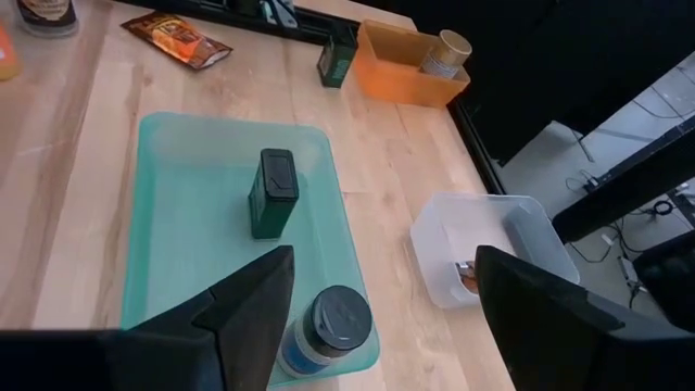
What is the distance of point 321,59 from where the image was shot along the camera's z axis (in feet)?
1.827

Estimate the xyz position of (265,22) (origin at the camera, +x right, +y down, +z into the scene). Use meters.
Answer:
(-0.136, -0.281, 0.562)

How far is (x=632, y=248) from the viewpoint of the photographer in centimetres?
217.0

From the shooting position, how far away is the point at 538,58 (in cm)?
147.3

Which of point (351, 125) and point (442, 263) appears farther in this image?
point (351, 125)

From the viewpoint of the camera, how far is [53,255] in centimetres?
29.2

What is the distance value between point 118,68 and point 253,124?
206mm

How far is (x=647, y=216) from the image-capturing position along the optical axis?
2463 millimetres

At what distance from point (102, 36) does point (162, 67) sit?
83 millimetres

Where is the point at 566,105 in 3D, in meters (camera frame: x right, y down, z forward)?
(1.089, -0.457, 1.752)

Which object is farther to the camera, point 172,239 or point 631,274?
point 631,274

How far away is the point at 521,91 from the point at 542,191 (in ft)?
2.592

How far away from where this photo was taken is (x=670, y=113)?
3.602 meters

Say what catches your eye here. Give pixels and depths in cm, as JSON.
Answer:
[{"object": "dark block", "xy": [272, 194], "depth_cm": 30.7}, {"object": "dark-lidded jar", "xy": [330, 325], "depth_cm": 23.1}]

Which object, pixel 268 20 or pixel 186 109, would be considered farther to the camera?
pixel 268 20

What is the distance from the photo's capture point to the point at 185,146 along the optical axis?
14.45 inches

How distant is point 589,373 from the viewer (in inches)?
2.39

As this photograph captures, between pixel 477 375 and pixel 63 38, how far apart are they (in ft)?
2.022
